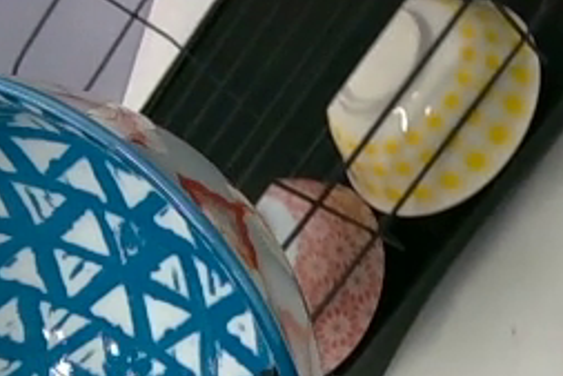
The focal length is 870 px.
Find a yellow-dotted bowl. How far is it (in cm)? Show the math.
Position in the image: (428, 143)
Endpoints: (369, 201), (506, 12)
Size in pixels = √((506 - 369)² + (201 - 12)²) = 233 px
Real size ≈ 11.5 cm
Depth = focal length × real size / size in pixels = 870 × 11.5 / 233 = 42.9 cm
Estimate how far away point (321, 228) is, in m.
0.442
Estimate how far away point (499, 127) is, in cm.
41.9
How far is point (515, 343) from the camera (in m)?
0.467
